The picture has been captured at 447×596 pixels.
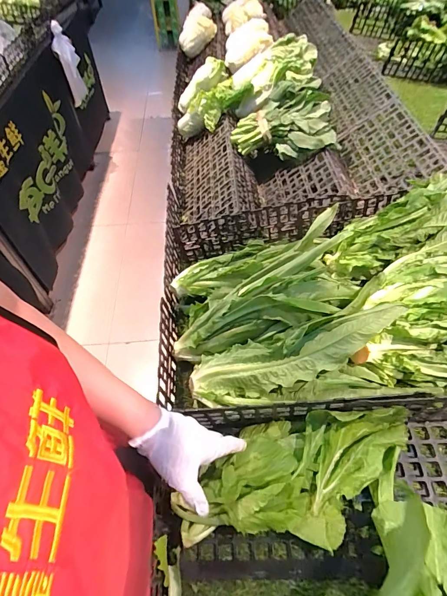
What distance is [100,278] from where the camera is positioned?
1990 millimetres

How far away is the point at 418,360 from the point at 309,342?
0.16 metres

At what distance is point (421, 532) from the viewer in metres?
0.36

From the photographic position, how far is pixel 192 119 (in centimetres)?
97.9

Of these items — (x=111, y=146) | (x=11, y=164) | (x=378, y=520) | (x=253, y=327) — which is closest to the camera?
(x=378, y=520)

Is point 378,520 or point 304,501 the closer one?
point 378,520

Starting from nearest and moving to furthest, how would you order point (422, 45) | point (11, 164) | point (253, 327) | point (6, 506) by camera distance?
1. point (6, 506)
2. point (253, 327)
3. point (422, 45)
4. point (11, 164)

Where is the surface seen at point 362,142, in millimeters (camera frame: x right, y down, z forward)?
(348, -390, 843)

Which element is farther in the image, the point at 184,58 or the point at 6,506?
the point at 184,58

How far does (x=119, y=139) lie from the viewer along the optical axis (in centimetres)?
226.9

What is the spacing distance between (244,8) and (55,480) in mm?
1393

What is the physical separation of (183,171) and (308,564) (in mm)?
927

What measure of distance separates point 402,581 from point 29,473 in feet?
1.21

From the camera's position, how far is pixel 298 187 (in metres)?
0.81

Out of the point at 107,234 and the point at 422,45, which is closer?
the point at 422,45

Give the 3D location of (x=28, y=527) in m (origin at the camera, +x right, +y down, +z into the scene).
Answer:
(-0.104, 0.122, 0.179)

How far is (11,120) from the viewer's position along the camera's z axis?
1.23m

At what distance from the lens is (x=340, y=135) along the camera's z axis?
0.92 m

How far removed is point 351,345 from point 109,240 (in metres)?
1.76

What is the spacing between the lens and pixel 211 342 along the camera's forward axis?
0.60 metres

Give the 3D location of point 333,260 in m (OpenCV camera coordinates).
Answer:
(0.212, -0.072, 0.648)

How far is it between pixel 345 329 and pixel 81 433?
40.8 cm

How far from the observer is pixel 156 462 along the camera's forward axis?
1.253ft
